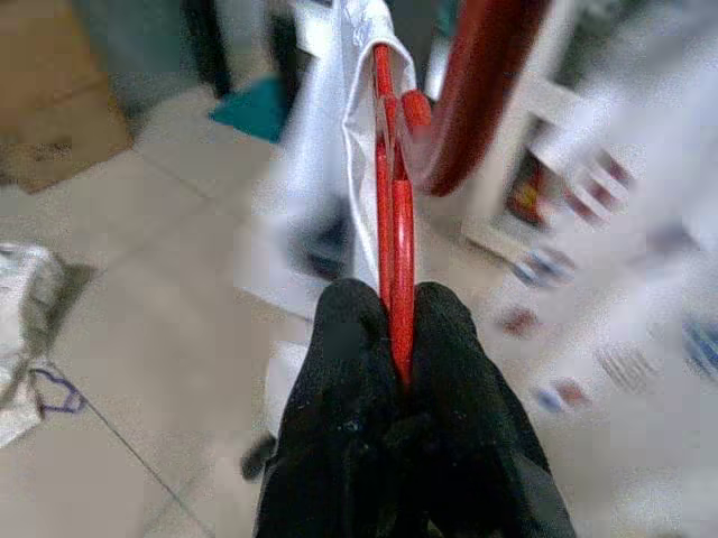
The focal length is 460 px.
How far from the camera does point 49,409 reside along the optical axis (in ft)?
2.82

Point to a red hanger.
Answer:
(392, 241)

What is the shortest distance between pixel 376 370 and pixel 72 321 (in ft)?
3.70

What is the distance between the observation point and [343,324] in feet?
0.25

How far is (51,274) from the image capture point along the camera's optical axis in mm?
915

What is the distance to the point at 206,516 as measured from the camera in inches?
30.17

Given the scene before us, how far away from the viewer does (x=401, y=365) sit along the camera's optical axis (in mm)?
73

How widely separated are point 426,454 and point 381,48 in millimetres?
119

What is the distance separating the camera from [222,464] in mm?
814

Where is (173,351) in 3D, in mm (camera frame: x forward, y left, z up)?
(938, 393, -181)

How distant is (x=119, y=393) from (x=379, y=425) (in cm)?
97.9

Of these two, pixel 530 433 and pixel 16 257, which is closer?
pixel 530 433

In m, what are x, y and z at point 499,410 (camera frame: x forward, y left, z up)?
(0.062, -0.019, -0.020)

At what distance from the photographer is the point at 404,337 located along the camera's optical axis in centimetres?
7.5

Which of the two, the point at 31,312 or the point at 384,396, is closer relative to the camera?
the point at 384,396

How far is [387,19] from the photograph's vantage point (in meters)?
0.15

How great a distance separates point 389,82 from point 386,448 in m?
0.10

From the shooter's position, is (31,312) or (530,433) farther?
(31,312)
